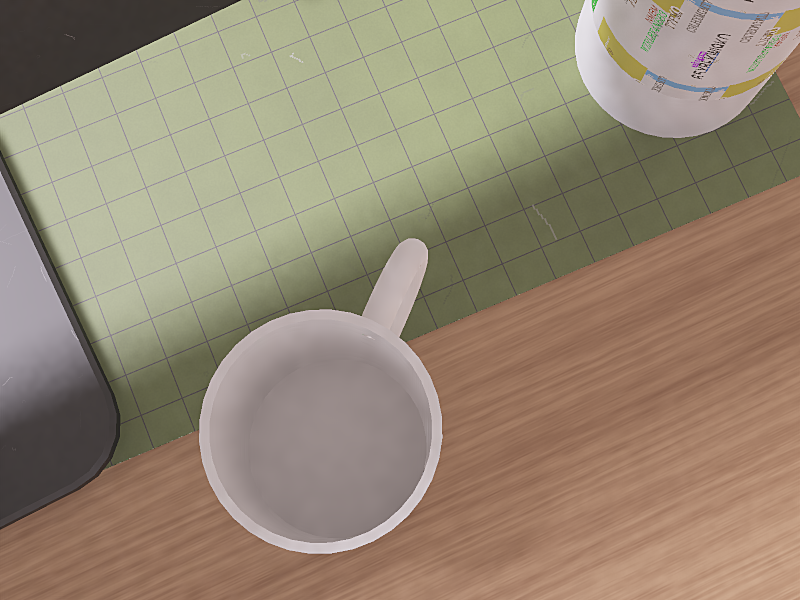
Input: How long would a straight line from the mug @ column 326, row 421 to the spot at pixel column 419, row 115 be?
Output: About 12.5 cm.
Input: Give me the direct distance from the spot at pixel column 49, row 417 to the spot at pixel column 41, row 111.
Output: Estimated: 12.2 cm.
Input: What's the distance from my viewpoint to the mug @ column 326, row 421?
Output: Somewhere near 41.7 cm.
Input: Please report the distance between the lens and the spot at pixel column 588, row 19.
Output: 41.7 cm.
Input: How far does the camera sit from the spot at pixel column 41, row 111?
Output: Depth: 44.5 cm.
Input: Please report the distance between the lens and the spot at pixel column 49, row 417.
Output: I'd estimate 41.2 cm.
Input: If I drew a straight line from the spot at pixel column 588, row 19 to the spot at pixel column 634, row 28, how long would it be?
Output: Best guess: 4.4 cm.
